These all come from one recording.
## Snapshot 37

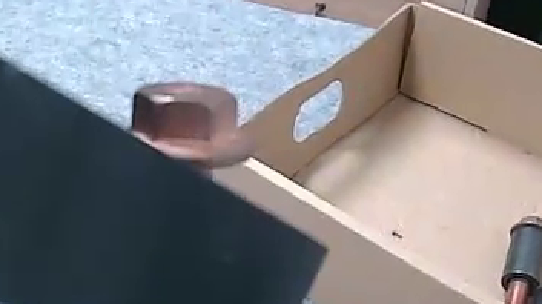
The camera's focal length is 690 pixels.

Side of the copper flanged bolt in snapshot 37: left.
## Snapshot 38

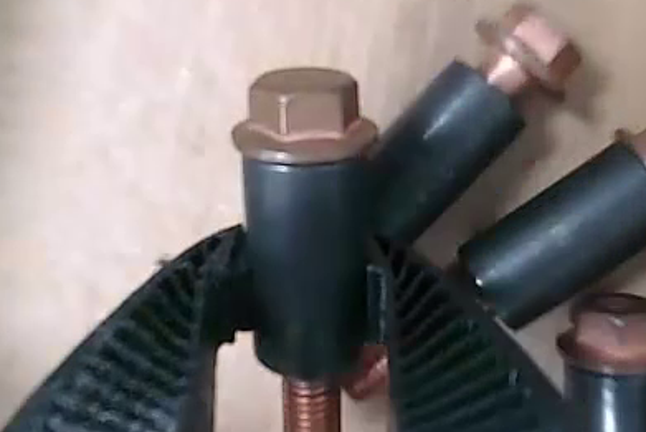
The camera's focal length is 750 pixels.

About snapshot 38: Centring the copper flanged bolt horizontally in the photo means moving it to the left.
